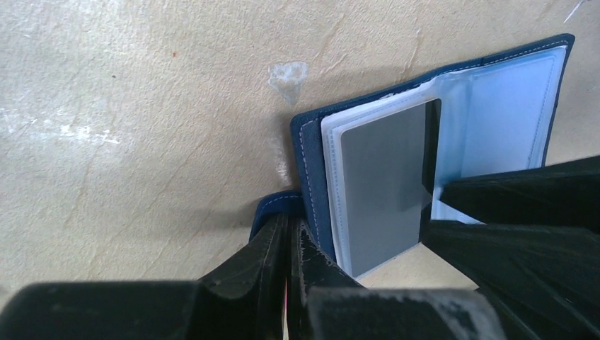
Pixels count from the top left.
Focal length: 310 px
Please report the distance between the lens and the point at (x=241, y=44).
~113 millimetres
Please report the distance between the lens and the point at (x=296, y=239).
~109 millimetres
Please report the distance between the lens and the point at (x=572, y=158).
~208 millimetres
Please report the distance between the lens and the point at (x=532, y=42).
~153 millimetres
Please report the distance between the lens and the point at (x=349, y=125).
~122 millimetres
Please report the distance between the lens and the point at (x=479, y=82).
~143 millimetres
